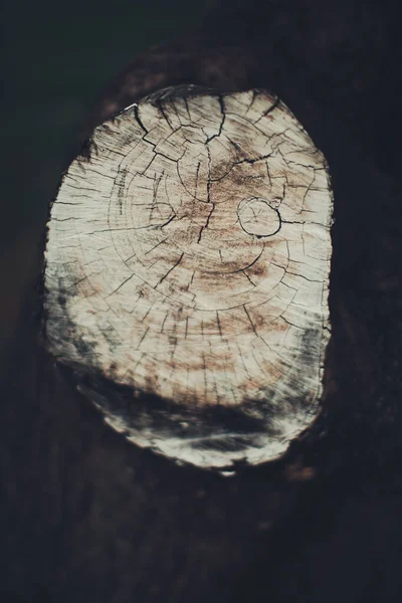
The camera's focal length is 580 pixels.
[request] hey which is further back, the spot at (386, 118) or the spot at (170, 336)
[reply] the spot at (386, 118)
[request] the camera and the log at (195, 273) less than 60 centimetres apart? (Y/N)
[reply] Y
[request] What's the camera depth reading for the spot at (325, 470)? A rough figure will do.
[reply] 36 centimetres
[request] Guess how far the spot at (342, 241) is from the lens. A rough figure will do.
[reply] 33 centimetres
